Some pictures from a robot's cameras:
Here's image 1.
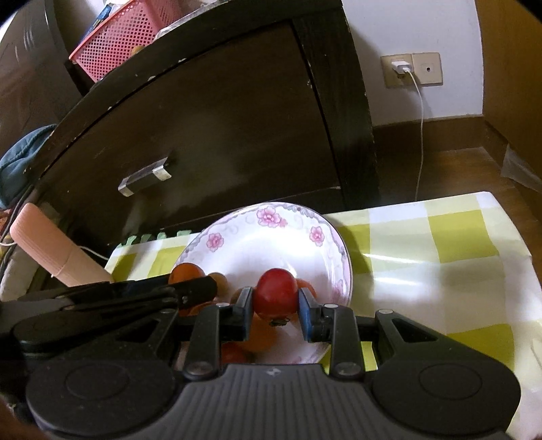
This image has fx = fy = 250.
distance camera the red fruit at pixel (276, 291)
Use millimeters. 138 millimeters
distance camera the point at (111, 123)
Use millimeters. 236 millimeters
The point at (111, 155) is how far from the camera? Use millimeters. 274 millimeters
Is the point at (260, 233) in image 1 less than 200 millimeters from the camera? no
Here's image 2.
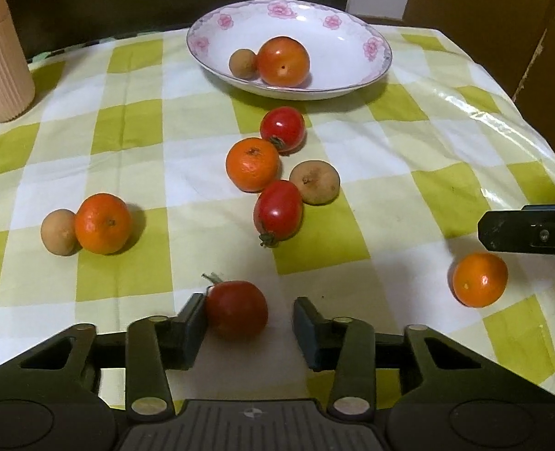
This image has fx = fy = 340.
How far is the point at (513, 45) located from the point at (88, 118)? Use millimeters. 811 millimeters
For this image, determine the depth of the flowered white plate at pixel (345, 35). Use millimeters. 317 millimeters
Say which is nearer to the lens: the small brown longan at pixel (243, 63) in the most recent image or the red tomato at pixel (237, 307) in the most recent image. the red tomato
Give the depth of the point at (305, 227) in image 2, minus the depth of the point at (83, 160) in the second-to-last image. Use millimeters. -71 millimeters
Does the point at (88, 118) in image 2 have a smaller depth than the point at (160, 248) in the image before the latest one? yes
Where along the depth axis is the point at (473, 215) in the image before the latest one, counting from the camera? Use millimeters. 177 millimeters
